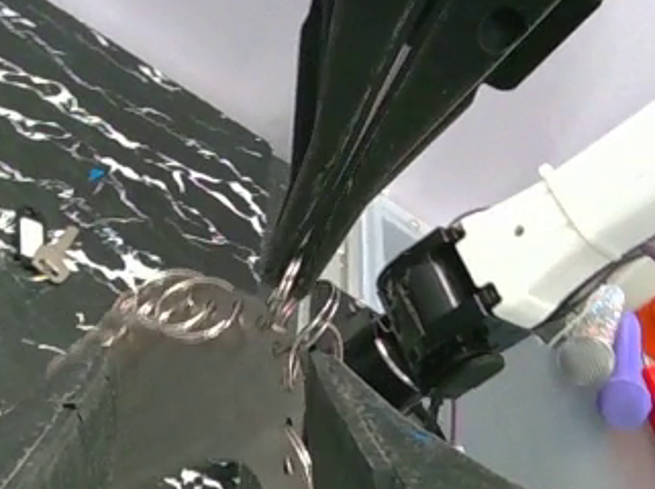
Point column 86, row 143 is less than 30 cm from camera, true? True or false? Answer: False.
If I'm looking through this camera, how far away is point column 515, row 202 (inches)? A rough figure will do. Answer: 19 in.
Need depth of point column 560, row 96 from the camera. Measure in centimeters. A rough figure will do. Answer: 76 cm.
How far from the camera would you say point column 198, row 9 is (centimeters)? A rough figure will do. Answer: 68 cm.
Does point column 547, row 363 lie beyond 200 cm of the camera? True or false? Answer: False.
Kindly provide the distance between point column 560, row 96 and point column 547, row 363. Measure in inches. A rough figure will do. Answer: 10 in.
